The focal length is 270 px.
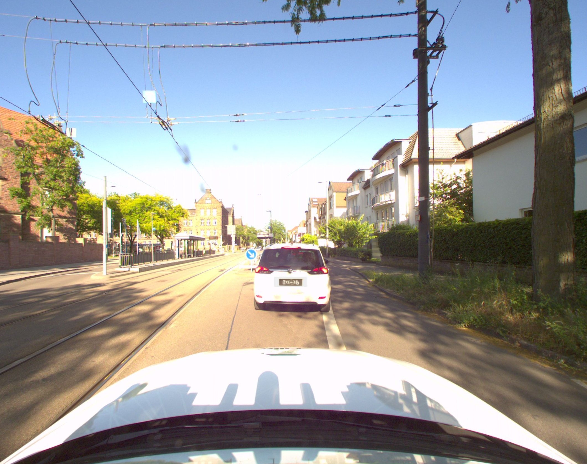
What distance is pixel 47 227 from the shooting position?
31.2 meters

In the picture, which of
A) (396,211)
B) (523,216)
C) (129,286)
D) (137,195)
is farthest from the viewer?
(137,195)

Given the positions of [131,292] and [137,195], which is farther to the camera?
[137,195]

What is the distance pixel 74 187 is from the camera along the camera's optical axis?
31402mm

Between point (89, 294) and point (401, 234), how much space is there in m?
15.7

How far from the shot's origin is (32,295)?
862 cm

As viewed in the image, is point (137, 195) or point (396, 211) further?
point (137, 195)

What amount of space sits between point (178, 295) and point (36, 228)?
125 feet

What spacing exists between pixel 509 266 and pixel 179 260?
1087 inches

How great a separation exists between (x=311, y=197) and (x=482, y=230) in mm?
60064

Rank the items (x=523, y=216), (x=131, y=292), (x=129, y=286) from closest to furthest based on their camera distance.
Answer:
1. (x=131, y=292)
2. (x=129, y=286)
3. (x=523, y=216)

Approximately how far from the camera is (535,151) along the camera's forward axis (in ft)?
16.7

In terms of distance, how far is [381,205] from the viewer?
28.2m

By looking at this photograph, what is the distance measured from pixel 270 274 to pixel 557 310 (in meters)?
4.95

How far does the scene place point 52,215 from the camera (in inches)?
1186

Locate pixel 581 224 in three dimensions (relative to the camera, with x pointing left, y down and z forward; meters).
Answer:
(-7.30, -0.16, 7.41)

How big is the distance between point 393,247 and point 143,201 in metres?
50.0

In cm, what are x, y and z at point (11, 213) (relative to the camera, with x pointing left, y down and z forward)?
(3349, -218, 2986)

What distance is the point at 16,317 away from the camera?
19.2 ft

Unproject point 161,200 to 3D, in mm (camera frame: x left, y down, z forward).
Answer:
(26481, -6246, 52574)

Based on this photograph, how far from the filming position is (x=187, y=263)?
26.9 metres

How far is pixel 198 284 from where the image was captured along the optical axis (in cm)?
1101

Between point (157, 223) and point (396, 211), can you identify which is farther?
point (157, 223)
